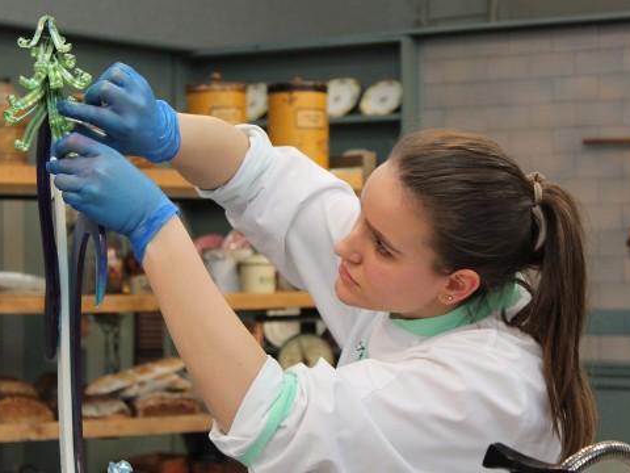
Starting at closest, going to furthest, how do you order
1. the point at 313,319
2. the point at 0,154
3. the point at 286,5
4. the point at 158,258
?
1. the point at 158,258
2. the point at 0,154
3. the point at 313,319
4. the point at 286,5

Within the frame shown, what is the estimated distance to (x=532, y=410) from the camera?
152 cm

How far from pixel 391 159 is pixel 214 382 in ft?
1.22

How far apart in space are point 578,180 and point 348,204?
3.51 metres

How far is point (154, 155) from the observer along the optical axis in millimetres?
1522

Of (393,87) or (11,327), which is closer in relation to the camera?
(11,327)

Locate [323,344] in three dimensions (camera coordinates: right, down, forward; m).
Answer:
(0.03, 0.34, 4.07)

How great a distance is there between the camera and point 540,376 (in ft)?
5.10

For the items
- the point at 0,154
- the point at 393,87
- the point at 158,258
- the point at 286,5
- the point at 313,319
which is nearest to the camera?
the point at 158,258

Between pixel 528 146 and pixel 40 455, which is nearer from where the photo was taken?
pixel 40 455

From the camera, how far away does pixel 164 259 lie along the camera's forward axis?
1.36m

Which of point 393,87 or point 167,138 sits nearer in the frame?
point 167,138

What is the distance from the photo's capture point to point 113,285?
3.68 m

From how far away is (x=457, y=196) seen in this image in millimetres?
1497

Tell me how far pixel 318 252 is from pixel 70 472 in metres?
0.60

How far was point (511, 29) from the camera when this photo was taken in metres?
5.22

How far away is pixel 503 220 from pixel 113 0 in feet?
13.9

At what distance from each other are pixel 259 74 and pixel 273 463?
4.20m

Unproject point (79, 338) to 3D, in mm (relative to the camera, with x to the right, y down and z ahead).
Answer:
(-243, 105, 1318)

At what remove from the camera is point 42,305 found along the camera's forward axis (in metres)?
3.44

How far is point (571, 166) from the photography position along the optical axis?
5.19m

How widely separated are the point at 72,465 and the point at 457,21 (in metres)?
5.48

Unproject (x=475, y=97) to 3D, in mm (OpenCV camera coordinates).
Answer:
(662, -570, 5293)
